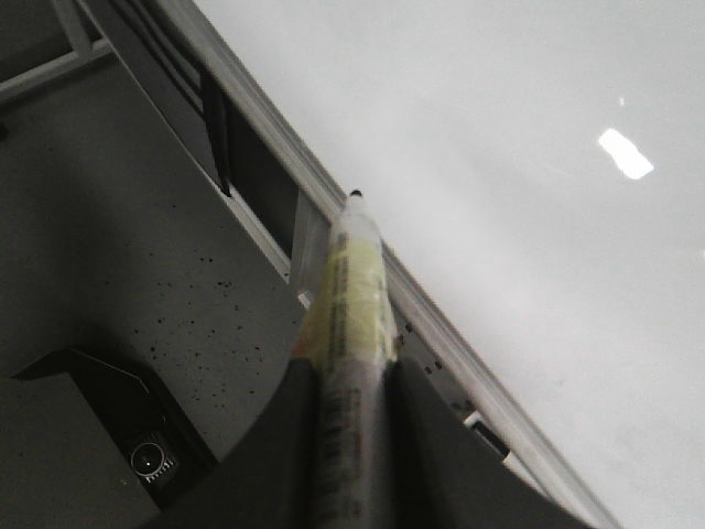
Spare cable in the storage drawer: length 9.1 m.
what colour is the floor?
The floor is grey.
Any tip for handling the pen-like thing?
Grip the barrel, keep the tip clear.
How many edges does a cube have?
12 edges
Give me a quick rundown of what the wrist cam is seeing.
A pen-like object with a dark tip points away from the camera, with blurry dark shapes on either side of its near end. A glossy white surface with a pale edge fills the right side. On the left is a grey floor with dark specks and a black object with a round white marking.
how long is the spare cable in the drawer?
The spare cable is 9.1 m long.
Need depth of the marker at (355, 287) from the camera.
12.8 centimeters from the camera.
